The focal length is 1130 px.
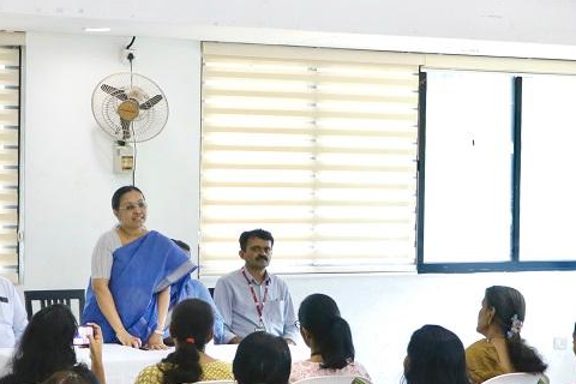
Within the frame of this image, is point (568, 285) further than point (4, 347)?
Yes

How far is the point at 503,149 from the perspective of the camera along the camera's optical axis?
8534 millimetres

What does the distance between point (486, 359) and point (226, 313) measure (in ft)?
6.88

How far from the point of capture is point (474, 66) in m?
8.20

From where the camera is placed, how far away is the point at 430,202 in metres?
8.30

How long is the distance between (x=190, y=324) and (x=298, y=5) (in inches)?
125

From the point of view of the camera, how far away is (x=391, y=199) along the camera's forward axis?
26.2 feet

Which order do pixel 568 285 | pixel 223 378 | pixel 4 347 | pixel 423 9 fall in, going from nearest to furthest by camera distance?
1. pixel 223 378
2. pixel 4 347
3. pixel 423 9
4. pixel 568 285

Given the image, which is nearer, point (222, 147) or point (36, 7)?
point (36, 7)

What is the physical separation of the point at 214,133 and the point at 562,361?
3320 mm

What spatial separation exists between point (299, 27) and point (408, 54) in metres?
1.35

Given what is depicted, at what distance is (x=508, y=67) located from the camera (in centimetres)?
830

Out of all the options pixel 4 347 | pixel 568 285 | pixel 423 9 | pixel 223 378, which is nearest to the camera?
pixel 223 378

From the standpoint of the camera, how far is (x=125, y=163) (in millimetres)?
6984

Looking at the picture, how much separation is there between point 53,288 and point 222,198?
1.28m

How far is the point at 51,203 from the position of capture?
6879 mm

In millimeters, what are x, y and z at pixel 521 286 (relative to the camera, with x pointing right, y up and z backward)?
(1727, -699, -8485)

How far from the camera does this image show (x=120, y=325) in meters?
5.79

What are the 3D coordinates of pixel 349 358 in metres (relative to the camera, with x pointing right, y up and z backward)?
(0.24, -0.64, -4.38)

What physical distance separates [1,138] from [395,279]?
2.94 m

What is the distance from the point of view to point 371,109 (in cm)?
786

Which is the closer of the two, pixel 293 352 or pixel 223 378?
pixel 223 378

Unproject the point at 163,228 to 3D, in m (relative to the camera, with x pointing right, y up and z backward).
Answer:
(-0.79, -0.23, -7.19)
